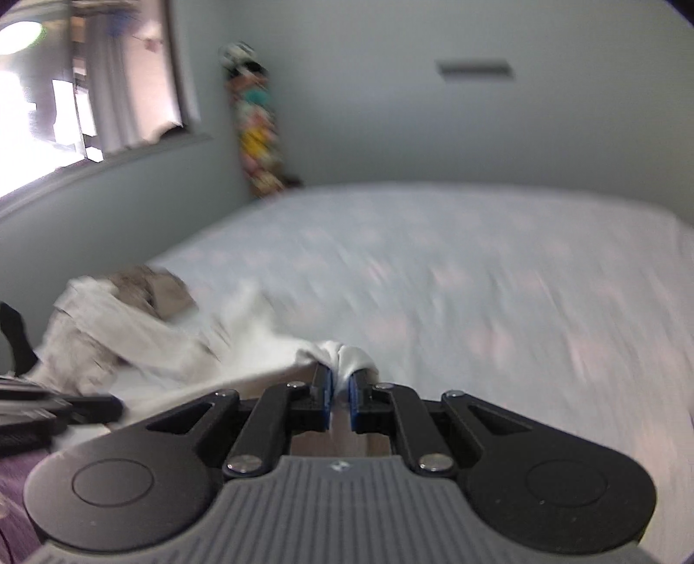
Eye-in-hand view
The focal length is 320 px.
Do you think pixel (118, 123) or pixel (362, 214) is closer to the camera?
Pixel (362, 214)

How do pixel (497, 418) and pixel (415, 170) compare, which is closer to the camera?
Pixel (497, 418)

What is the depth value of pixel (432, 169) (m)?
1.76 meters

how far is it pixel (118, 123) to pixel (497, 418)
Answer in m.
2.50 meters

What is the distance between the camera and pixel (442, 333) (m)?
0.44 meters

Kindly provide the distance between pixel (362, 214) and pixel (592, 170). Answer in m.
1.46 meters

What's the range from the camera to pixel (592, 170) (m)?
1.31 meters

